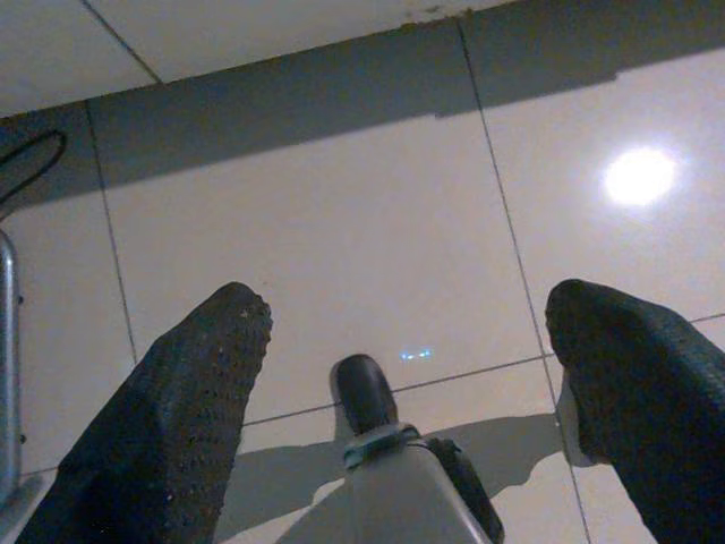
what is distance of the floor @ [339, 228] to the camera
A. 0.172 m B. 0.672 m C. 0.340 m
B
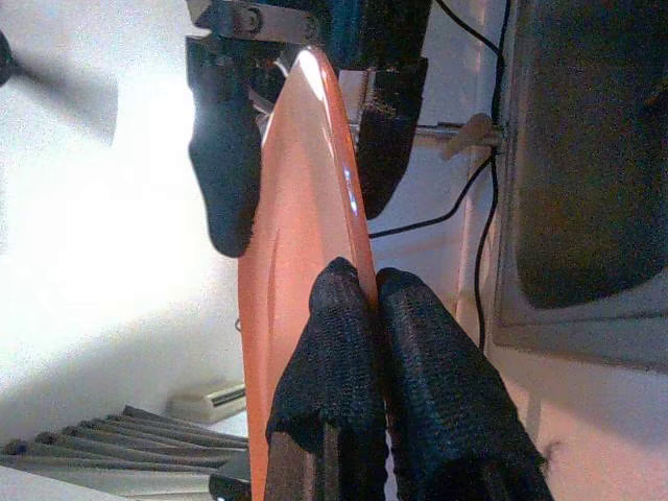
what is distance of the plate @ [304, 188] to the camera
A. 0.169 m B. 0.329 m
A
